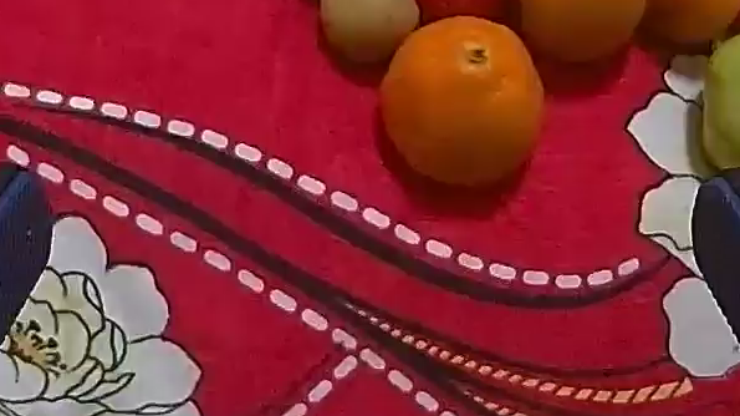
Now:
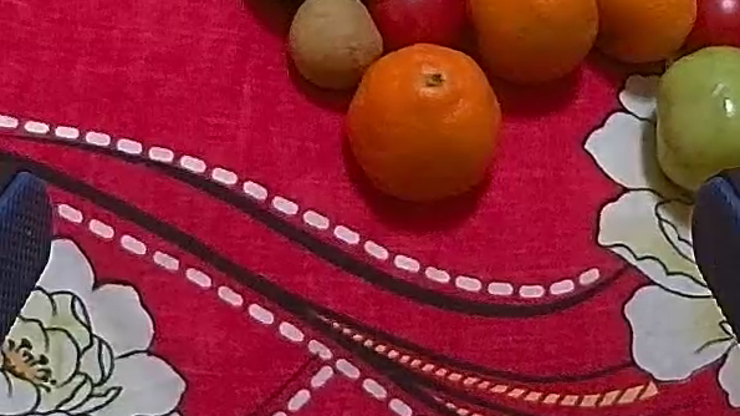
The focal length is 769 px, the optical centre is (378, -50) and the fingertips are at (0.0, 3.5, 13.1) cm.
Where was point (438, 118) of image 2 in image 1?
[478, 97]
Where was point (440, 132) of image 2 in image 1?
[480, 112]
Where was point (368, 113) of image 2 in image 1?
[404, 89]
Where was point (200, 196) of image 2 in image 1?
[223, 174]
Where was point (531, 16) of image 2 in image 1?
out of view
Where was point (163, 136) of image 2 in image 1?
[185, 110]
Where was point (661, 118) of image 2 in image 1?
[708, 101]
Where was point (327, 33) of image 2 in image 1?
[361, 2]
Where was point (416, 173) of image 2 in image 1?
[452, 155]
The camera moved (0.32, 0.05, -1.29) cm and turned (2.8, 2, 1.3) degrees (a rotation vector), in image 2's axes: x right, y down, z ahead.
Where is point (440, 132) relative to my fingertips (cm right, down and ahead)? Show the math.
In image 1: (480, 112)
Lens distortion: small
With the camera's turn undone = (480, 112) rotated by (-2.8, -2, -1.3) degrees = (458, 149)
Shift in x = 458 - 440 = 18 px
Pixels from centre = 458 - 378 = 80 px
Depth = (focal length × move right - pixels from centre × move ahead) / shift = (769 × 0.32 - 80 × (-1.29)) / 18 = (246.08 - (-103.2)) / 18 = 349.28 / 18 = 19.4 cm
Right of the camera = (x - centre x) × depth / focal length = (440 - 378) × 19.4 / 769 = 1.6 cm
Down from the camera = (y - centre y) × depth / focal length = (132 - (-50)) × 19.4 / 769 = 4.6 cm
From the fingertips = (right, down, depth) - fingertips = (1.6, 4.6, 19.4) - (0.0, 3.5, 13.1) = (1.6, 1.1, 6.3) cm
Would closing now pinch that exact spot? no
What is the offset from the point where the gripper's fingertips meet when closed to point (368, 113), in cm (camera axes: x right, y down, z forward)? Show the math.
In image 1: (404, 89)
Lens distortion: too large to triangulate
Depth by eye ≈ 19.1 cm
Right of the camera = (x - centre x) × depth / focal length = (368 - 378) × 19.1 / 769 = -0.2 cm
Down from the camera = (y - centre y) × depth / focal length = (113 - (-50)) × 19.1 / 769 = 4.0 cm
From the fingertips = (right, down, depth) - fingertips = (-0.2, 4.0, 19.1) - (0.0, 3.5, 13.1) = (-0.2, 0.5, 6.0) cm
Would closing now pinch that exact spot? no
